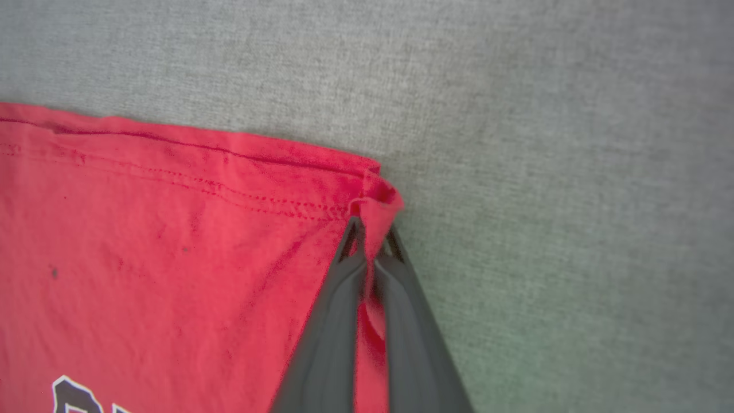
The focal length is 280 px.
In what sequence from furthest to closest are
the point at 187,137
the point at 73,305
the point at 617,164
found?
the point at 73,305, the point at 187,137, the point at 617,164

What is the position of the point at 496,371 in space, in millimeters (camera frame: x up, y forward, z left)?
(-66, 108, -52)

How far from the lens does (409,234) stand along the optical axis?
0.358 ft

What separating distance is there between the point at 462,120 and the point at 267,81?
3.12 inches

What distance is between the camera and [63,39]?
134 mm

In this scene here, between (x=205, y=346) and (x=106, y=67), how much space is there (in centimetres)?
14.2

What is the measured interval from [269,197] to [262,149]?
2.0cm

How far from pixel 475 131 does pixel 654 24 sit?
0.234 ft

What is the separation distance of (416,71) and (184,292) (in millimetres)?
141

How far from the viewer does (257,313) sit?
12.5 cm

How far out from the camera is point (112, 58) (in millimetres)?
128

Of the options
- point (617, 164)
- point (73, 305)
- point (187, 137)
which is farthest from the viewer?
point (73, 305)

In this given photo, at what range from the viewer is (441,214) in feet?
0.348

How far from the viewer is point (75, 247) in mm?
140

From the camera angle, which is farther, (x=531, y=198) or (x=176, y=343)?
(x=176, y=343)

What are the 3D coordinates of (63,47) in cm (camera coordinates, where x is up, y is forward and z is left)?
(8.0, 13.4, 15.5)

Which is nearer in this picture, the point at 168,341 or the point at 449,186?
the point at 449,186

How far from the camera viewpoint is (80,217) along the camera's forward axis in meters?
0.138

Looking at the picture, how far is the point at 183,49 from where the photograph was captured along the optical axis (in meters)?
0.121

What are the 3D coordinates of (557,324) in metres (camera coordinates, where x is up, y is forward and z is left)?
(-0.045, 0.102, -0.072)

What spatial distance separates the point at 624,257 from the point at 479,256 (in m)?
0.050

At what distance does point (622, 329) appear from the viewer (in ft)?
0.323

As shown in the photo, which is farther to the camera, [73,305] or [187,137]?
[73,305]
